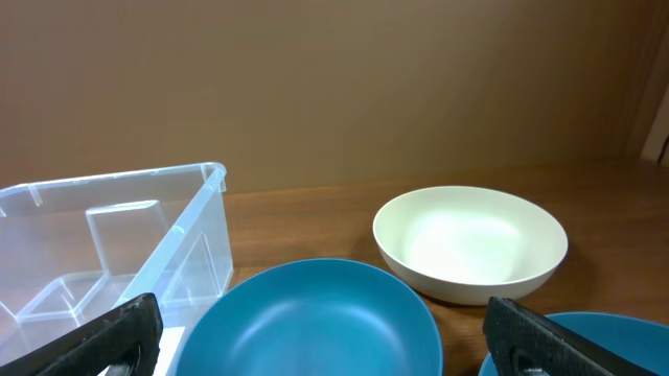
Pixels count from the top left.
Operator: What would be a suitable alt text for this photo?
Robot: Two blue bowls, a pale bowl and a clear plastic bin on a brown surface, seen between dark gripper fingers.
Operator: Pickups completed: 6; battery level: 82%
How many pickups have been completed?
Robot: 6 pickups have been completed.
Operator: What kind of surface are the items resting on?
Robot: They are resting on a brown, wood-look surface.
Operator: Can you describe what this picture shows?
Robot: A camera view past two black gripper tips shows a whitish bowl, two blue bowls and a see-through container in front of a plain brownish backdrop.
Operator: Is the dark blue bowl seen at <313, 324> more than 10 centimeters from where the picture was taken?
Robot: Yes
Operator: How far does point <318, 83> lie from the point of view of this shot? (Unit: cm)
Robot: 56.1 centimeters
